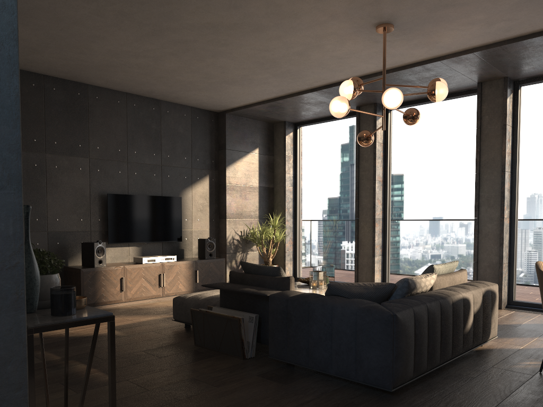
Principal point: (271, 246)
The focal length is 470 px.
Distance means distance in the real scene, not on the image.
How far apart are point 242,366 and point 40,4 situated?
3.59 meters

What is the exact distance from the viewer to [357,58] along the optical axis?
5447 mm

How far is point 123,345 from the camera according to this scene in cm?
437

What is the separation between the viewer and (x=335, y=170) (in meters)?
8.26

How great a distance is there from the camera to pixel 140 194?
712 centimetres

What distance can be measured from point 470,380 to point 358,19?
10.9ft

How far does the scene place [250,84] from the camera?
6499mm

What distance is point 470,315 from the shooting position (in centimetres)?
381

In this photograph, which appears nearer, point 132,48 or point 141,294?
point 132,48

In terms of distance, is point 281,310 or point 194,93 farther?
point 194,93

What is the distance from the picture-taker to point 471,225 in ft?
21.9

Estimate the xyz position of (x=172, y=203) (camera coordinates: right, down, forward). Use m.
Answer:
(-1.57, -0.69, 7.44)

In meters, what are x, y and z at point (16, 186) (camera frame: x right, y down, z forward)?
(-0.74, -0.17, 1.36)

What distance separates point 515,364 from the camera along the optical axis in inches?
148

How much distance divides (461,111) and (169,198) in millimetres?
4537

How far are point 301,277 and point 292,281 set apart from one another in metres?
5.01

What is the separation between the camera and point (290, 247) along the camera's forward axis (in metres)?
8.86

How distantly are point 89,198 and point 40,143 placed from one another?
95 centimetres

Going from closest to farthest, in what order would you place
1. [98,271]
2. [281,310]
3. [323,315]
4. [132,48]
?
[323,315]
[281,310]
[132,48]
[98,271]

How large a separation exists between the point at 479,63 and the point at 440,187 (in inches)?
76.5

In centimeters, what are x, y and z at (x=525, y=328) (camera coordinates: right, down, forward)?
(273, 89, 504)

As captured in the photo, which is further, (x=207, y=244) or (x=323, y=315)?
(x=207, y=244)

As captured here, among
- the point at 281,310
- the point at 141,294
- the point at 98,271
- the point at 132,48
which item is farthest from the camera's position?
the point at 141,294
